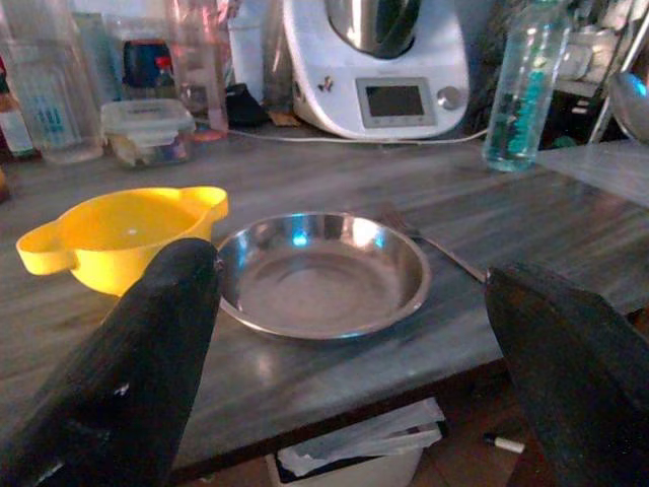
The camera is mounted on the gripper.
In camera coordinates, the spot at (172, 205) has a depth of 34.0 centimeters.
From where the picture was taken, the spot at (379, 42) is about 63.1 centimeters away.
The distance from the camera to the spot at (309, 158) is 58.3 centimeters.
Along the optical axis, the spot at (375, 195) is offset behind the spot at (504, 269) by 37.6 centimeters.
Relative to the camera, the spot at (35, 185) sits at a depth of 47.8 centimeters.
